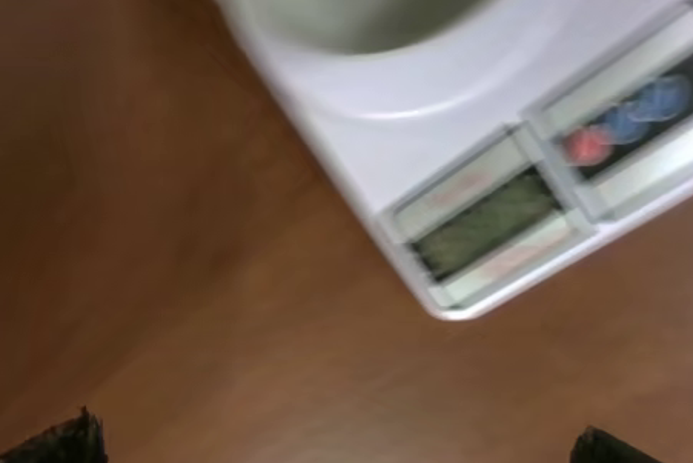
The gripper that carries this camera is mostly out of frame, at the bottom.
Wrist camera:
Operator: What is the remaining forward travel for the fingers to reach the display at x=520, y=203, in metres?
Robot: The display at x=520, y=203: 0.130 metres.
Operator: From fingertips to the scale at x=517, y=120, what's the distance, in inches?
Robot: Something like 6.2 inches.
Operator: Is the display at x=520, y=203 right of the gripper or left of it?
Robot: Right, as far as I can tell.
